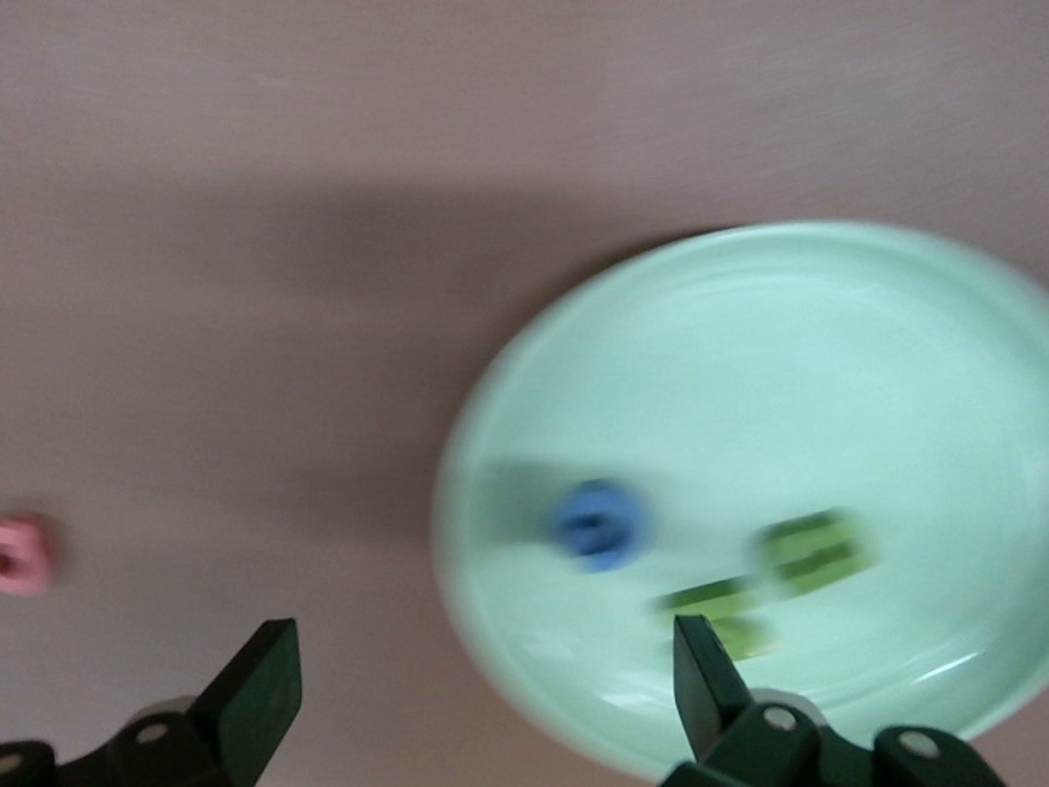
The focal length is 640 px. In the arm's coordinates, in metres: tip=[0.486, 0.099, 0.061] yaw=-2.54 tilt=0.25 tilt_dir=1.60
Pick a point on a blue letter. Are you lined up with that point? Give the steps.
Blue letter: at (600, 523)
Going straight down, the gripper lands at: (517, 518)
Gap right in the picture ≈ 0.029 m
Gap up in the picture ≈ -0.002 m
Picture right, in the arm's axes = (cos(yaw), sin(yaw)) = (cos(-2.54), sin(-2.54)) = (-0.824, -0.566)
Picture up, in the arm's axes = (-sin(yaw), cos(yaw)) = (0.566, -0.824)
Move = gap right × picture right + gap up × picture up = 0.029 × (-0.824, -0.566) + (-0.002) × (0.566, -0.824) = (-0.025, -0.015) m
Target = tip + move = (0.486, 0.099) + (-0.025, -0.015) = (0.461, 0.084) m
Length of the move = √((-0.025)² + (-0.015)²) = 0.029 m
Lined up (within 0.02 m)? 0.029 ≥ 0.02, so no
